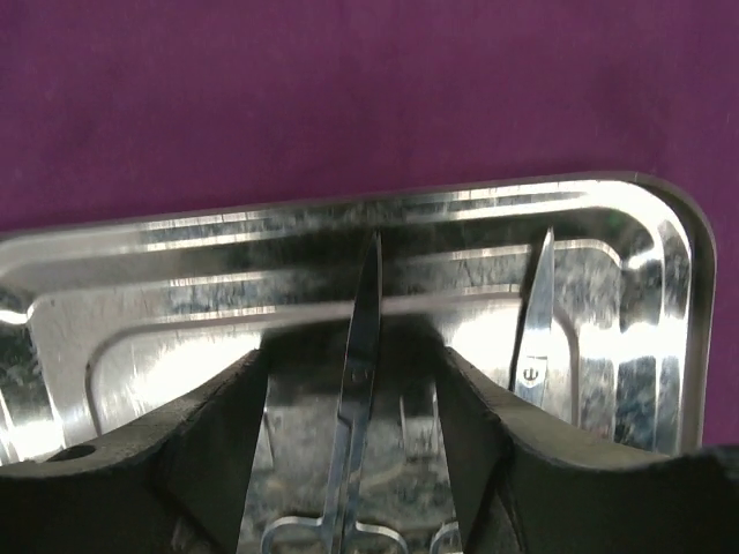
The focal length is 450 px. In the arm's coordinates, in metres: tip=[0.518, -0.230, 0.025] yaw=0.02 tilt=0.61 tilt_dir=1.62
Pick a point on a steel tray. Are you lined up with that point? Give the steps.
Steel tray: pixel (121, 314)
Going straight down, the gripper lands at: (352, 354)
Error right in the image ≈ -0.076 m
Error up in the image ≈ 0.013 m
Image right, in the arm's axes = (cos(yaw), sin(yaw)) = (cos(0.02), sin(0.02)) = (1.000, 0.020)
Image up, in the arm's axes = (-sin(yaw), cos(yaw)) = (-0.020, 1.000)
Move = error right × image right + error up × image up = -0.076 × (1.000, 0.020) + 0.013 × (-0.020, 1.000) = (-0.076, 0.011) m
Target = tip + move = (0.518, -0.230) + (-0.076, 0.011) = (0.442, -0.219) m
Distance to move = √((-0.076)² + 0.011²) = 0.077 m
Lined up (within 0.02 m)? 0.077 ≥ 0.02, so no
